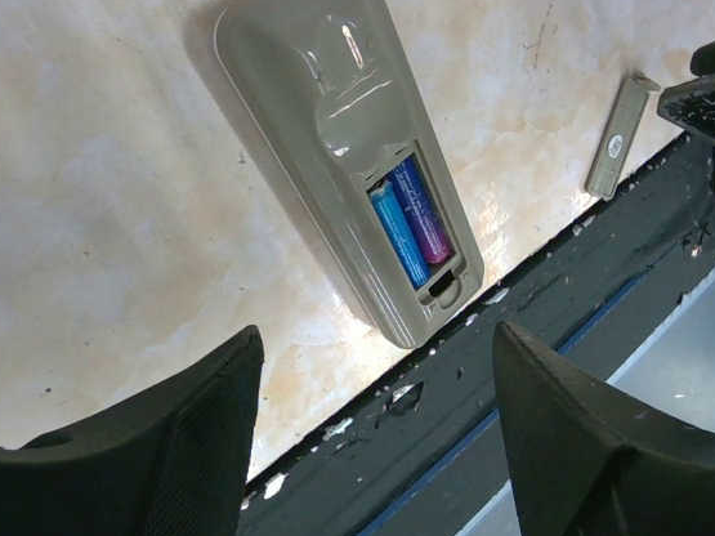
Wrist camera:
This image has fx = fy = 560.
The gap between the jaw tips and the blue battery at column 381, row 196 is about 47 millimeters.
